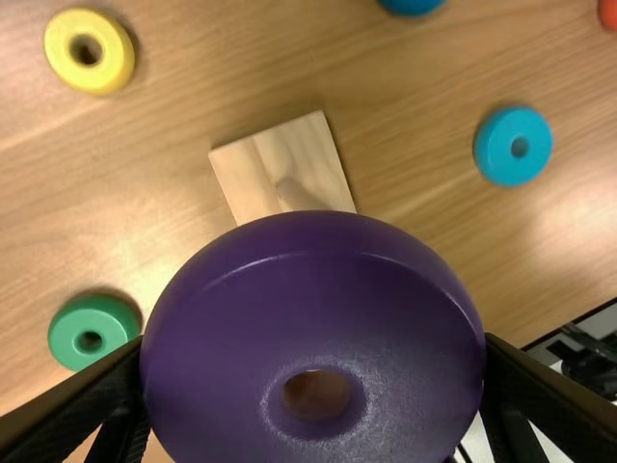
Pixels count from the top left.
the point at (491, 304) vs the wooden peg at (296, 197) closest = the wooden peg at (296, 197)
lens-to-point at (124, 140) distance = 25.4 cm
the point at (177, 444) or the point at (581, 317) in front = the point at (177, 444)
